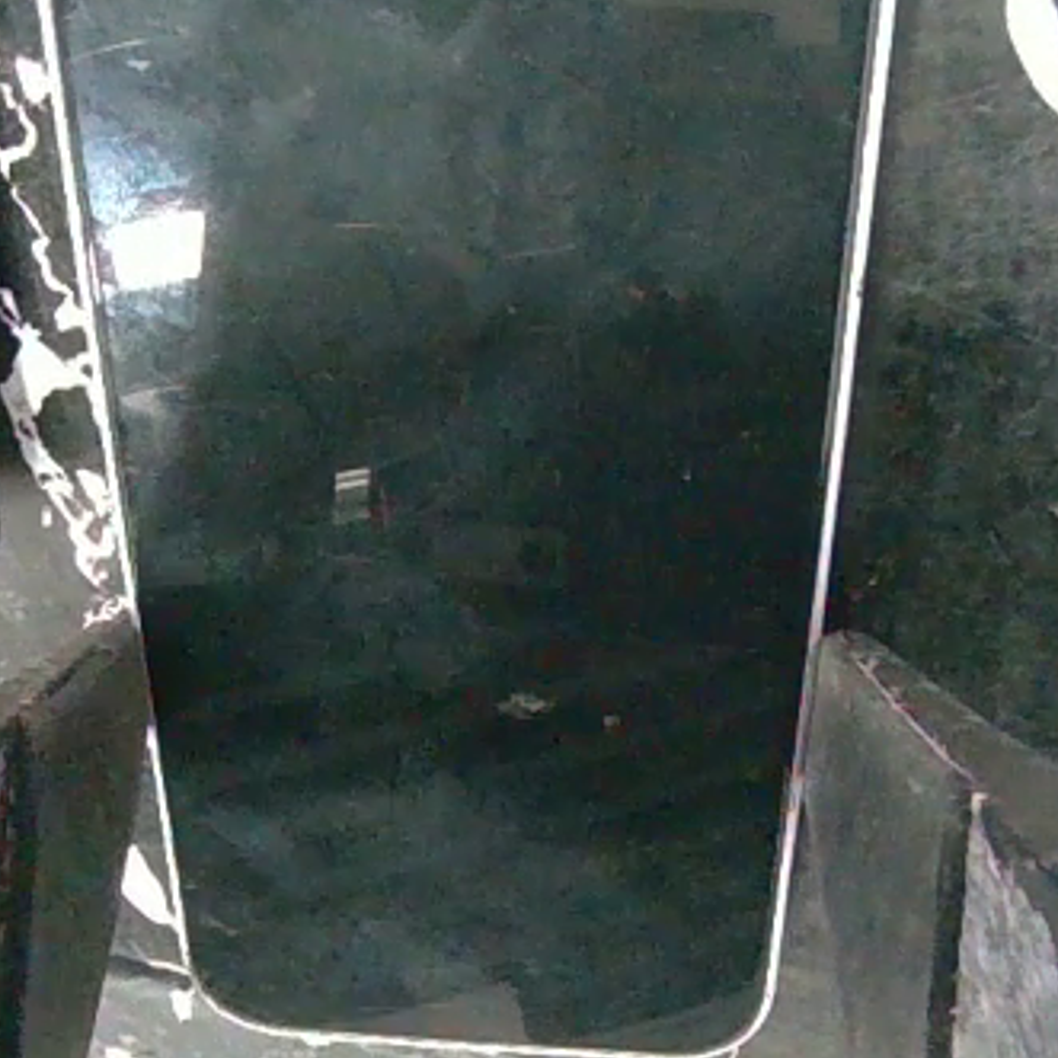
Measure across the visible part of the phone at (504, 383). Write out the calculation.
True size ≈ 7.0 cm
Opposite edges: (107, 383), (845, 383)
Size in pixels = 845 - 107 = 738 px
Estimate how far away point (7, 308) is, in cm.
17.6
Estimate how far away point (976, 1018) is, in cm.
9.3
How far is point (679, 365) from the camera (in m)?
0.129
